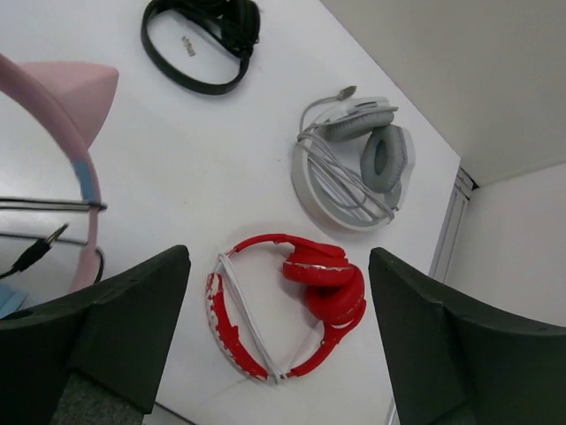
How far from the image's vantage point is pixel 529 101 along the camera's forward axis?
630mm

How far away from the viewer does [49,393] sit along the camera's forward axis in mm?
66

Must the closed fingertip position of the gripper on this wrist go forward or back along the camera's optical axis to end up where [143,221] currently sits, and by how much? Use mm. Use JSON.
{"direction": "forward", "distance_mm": 248}

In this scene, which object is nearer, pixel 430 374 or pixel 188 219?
pixel 430 374

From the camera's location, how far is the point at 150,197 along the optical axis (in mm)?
409

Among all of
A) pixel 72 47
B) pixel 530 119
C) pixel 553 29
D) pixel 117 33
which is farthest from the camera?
pixel 530 119

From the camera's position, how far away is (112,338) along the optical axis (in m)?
0.09

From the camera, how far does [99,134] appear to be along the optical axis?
0.40 metres

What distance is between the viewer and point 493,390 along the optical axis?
0.199 ft

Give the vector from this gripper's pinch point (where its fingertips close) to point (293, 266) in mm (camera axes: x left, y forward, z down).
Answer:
(-9, 279, 51)

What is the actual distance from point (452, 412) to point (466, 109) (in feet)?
2.44

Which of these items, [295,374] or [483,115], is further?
[483,115]

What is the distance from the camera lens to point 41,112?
0.16 m

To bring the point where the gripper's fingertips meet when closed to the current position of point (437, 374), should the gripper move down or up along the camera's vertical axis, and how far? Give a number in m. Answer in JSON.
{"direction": "down", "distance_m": 0.019}

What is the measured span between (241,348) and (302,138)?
0.29 meters

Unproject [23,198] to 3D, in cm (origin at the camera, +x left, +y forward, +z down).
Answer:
(25.8, 33.0, -1.1)

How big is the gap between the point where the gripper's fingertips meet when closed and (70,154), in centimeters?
11.7

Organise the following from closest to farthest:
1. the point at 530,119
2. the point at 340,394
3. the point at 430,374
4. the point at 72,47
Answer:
the point at 430,374
the point at 72,47
the point at 340,394
the point at 530,119

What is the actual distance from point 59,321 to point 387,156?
0.53 metres

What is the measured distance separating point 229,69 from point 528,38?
48.2cm

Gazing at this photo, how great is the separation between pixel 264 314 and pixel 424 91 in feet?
1.82

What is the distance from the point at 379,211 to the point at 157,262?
1.599 ft

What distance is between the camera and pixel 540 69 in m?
0.58

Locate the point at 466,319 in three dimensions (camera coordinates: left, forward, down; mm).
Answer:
(-37, 73, 23)

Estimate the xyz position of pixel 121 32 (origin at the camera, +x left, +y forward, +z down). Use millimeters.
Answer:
(217, 440, -228)

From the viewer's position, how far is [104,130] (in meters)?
0.40

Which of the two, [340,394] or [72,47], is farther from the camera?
[340,394]
